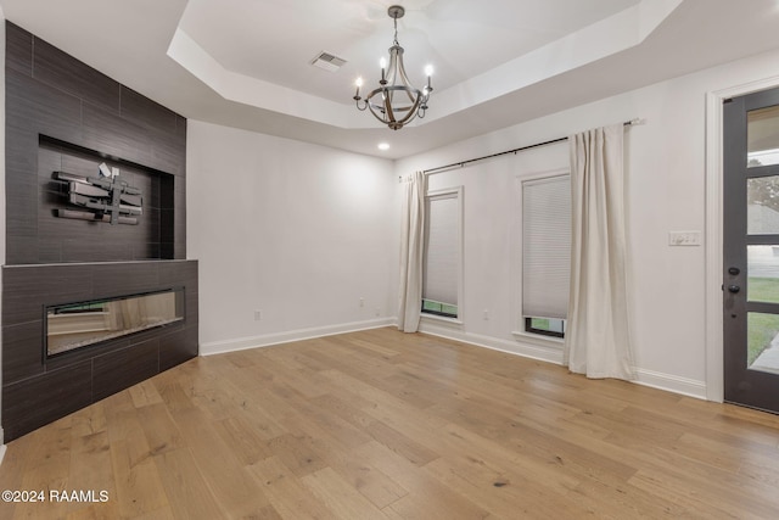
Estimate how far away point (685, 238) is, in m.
3.27
